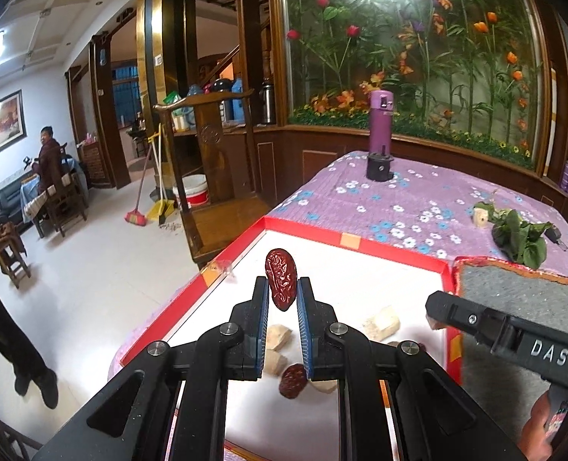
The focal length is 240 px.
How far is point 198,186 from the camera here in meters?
1.73

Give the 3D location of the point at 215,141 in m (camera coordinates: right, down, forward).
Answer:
(-0.306, -0.402, 0.970)

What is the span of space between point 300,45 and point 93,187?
4021mm

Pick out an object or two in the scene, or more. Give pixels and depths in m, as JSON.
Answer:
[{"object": "red date", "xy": [281, 285], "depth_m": 0.115}]

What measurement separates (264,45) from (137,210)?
73.60 inches

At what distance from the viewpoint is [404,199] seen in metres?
0.46

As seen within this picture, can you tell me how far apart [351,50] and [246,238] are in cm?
139.4

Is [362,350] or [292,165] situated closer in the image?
[362,350]

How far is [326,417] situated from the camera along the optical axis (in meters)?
0.13

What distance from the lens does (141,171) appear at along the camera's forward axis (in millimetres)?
3390

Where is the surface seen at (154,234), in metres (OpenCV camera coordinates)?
(-1.095, 0.037, 1.783)

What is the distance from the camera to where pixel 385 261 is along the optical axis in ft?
0.93

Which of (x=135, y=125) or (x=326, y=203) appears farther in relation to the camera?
(x=135, y=125)

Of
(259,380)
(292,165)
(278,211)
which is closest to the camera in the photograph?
(259,380)

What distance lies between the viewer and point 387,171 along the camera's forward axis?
53.1 centimetres

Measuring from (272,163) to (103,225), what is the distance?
194.6 cm

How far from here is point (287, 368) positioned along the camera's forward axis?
0.16m

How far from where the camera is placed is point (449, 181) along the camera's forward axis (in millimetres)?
549
